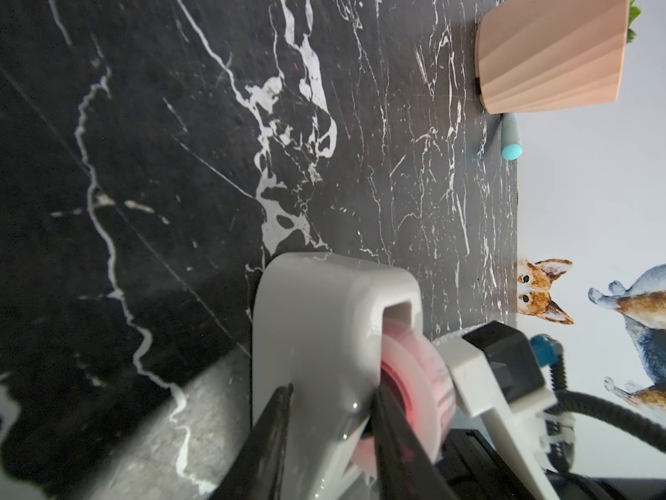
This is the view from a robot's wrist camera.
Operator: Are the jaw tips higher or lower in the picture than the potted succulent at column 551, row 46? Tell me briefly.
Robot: The jaw tips are lower in the picture.
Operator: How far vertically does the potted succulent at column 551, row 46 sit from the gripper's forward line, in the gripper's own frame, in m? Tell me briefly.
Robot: Around 0.126 m up, I think.
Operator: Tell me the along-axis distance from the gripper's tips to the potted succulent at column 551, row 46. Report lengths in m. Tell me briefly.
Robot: Approximately 0.260 m.
